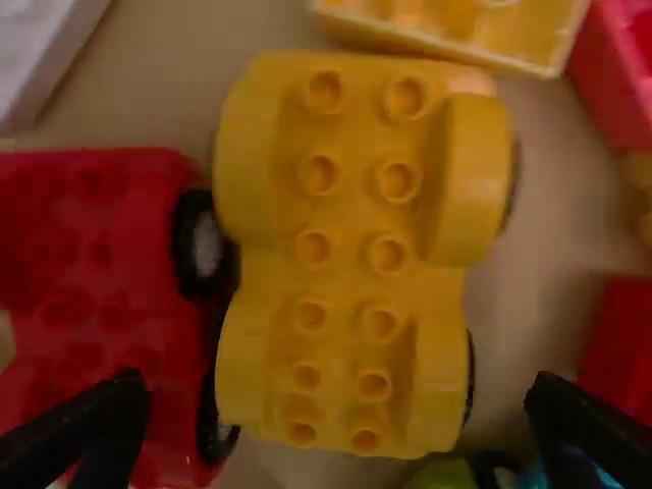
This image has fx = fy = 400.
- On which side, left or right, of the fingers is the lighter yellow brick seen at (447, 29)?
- Right, judging by the image.
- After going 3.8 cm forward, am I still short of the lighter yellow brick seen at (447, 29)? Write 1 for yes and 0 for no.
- 0
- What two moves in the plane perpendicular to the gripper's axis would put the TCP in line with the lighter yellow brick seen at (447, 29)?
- You'd move 2.1 cm to the right and 7.7 cm up.
